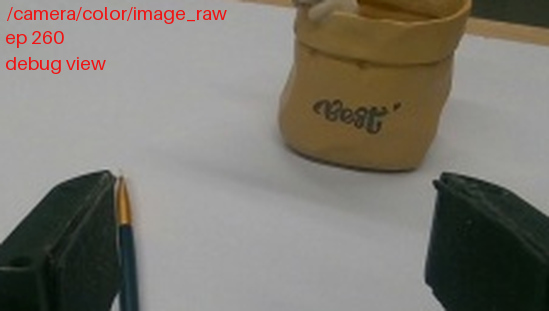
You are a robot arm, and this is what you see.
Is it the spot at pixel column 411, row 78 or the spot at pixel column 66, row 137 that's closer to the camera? spot at pixel column 411, row 78
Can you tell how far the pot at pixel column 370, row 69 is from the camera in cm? 23.6
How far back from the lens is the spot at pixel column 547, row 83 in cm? 35.4
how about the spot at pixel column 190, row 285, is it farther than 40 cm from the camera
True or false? false
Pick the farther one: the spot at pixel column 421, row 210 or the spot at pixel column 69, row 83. spot at pixel column 69, row 83
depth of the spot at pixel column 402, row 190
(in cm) 25.9
